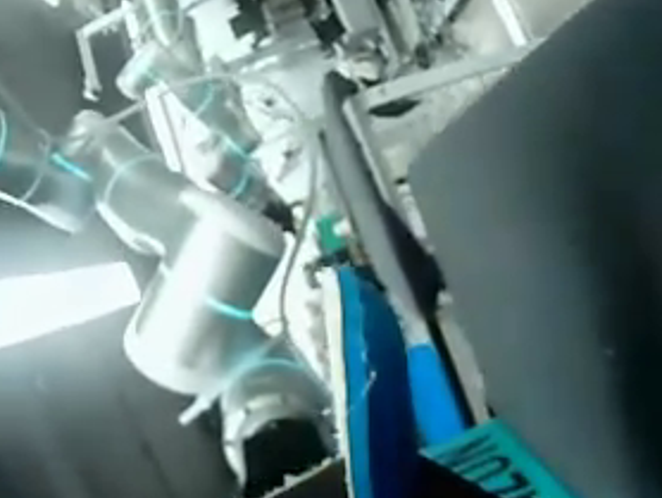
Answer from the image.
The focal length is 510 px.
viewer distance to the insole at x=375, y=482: 0.09 m
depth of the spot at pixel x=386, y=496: 0.09 m
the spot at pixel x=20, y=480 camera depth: 2.42 m
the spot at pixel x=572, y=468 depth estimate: 0.39 m
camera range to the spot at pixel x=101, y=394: 3.70 m
